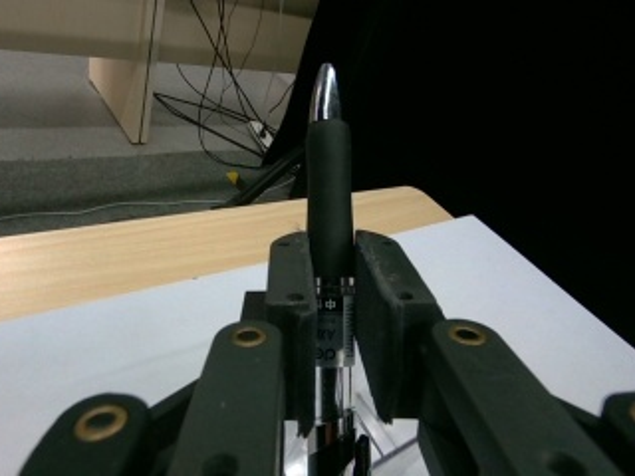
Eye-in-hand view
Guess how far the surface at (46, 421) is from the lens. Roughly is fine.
22 centimeters from the camera.
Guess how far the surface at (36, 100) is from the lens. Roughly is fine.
167 centimeters from the camera.
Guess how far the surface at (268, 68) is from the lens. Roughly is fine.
177 centimeters from the camera.
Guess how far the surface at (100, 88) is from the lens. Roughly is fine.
184 centimeters from the camera.
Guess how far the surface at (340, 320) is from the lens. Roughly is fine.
9 centimeters from the camera.
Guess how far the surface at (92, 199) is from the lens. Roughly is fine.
136 centimeters from the camera.
